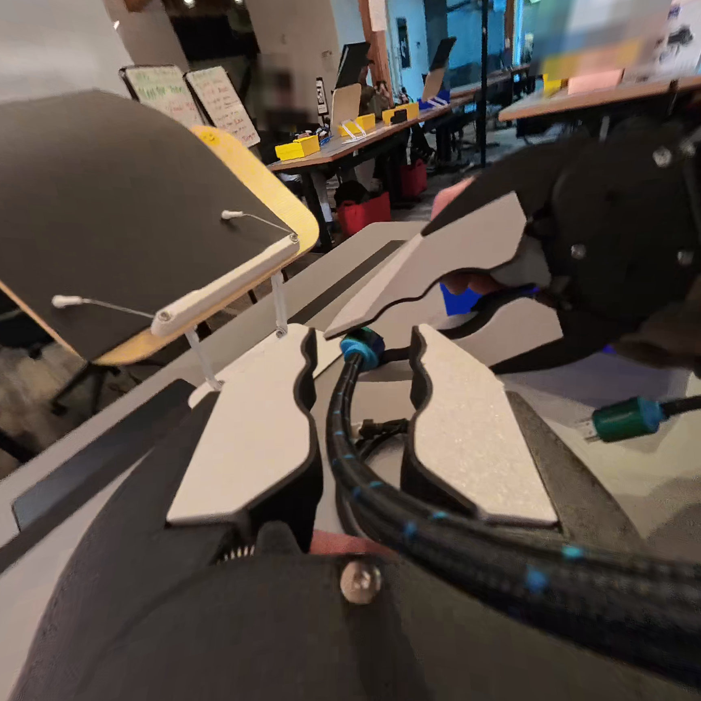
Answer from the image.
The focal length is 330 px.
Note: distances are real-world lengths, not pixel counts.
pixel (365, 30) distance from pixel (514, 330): 507 cm
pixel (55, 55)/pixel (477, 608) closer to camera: pixel (477, 608)
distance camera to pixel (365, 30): 372 cm
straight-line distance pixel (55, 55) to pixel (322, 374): 484 cm
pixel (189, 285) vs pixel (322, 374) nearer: pixel (189, 285)
